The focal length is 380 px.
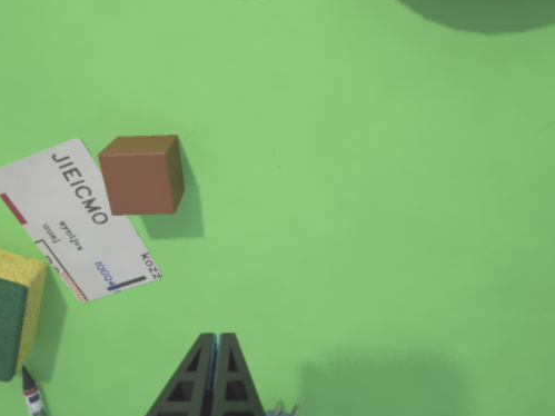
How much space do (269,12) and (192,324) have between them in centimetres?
17.4

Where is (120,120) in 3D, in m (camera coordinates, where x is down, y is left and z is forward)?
(-0.040, 0.072, 0.176)

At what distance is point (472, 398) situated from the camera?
27.5 cm

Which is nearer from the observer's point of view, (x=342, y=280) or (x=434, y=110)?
(x=434, y=110)

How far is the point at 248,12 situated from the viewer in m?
0.161

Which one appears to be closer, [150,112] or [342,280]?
[150,112]

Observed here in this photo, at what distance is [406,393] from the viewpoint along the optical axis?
269 millimetres

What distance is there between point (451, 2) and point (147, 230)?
17.4cm

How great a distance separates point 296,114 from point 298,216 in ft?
0.174

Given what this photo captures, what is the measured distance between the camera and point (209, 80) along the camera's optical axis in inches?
6.74

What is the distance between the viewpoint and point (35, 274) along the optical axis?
19.5 centimetres

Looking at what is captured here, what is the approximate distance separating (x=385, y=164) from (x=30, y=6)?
168mm

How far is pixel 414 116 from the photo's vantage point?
184 millimetres

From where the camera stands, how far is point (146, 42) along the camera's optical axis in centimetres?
16.3

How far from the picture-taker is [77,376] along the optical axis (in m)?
0.246

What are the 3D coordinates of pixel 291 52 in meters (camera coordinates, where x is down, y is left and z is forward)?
(-0.066, -0.006, 0.168)
